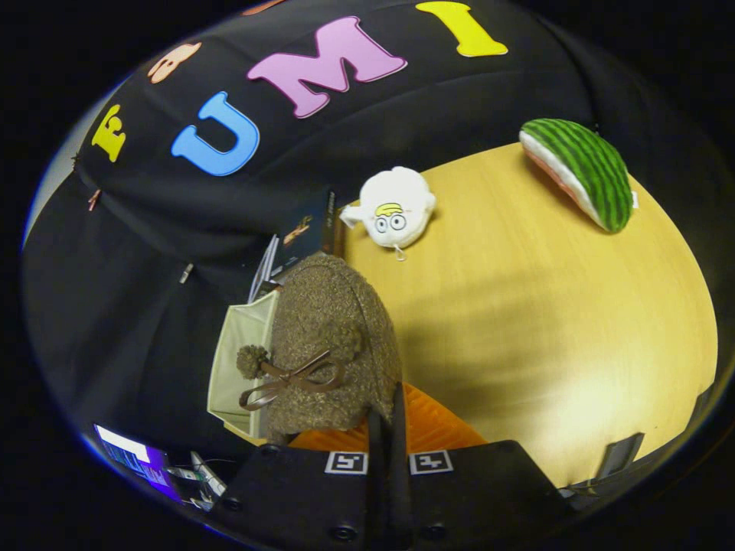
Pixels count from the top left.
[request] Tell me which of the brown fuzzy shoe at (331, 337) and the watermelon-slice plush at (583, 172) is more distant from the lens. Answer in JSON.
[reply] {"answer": "watermelon-slice plush"}
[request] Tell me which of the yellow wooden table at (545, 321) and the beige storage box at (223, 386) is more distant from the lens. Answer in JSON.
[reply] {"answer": "beige storage box"}
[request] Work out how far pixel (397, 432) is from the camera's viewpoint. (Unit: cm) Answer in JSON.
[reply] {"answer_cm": 8.4}
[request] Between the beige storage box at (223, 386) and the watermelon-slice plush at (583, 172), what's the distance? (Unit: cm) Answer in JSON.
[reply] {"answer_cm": 76.4}
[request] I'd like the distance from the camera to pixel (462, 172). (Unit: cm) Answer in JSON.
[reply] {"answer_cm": 53.4}
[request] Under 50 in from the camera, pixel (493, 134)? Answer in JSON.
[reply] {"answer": true}
